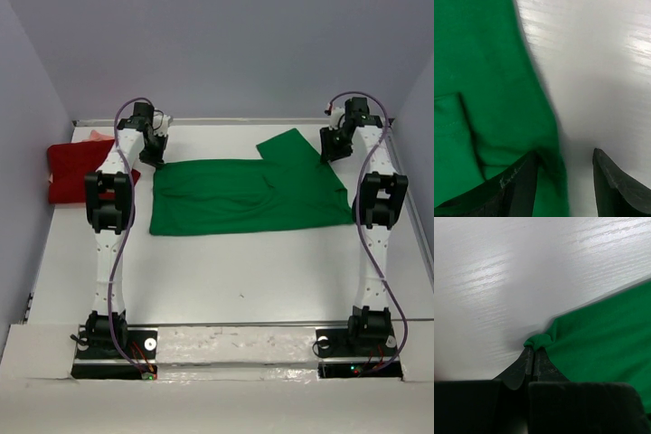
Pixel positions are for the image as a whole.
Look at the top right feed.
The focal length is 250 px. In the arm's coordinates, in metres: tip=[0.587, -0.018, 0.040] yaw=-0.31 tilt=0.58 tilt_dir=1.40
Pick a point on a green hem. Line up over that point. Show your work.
Green hem: pixel (554, 177)
Going straight down, the gripper lands at: (566, 151)
Gap right in the picture: about -0.008 m
Gap up in the picture: about -0.016 m
Picture right, in the arm's axes = (cos(yaw), sin(yaw)) = (cos(-0.31), sin(-0.31)) = (0.952, -0.305)
Picture up, in the arm's axes = (-sin(yaw), cos(yaw)) = (0.305, 0.952)
Move = gap right * picture right + gap up * picture up = -0.008 * (0.952, -0.305) + (-0.016) * (0.305, 0.952) = (-0.012, -0.013) m
New position = tip + move = (0.587, -0.018) + (-0.012, -0.013) = (0.575, -0.031) m
Distance to move = sqrt((-0.012)^2 + (-0.013)^2) = 0.018 m
Lined up already (within 0.02 m)? 0.018 < 0.02, so yes
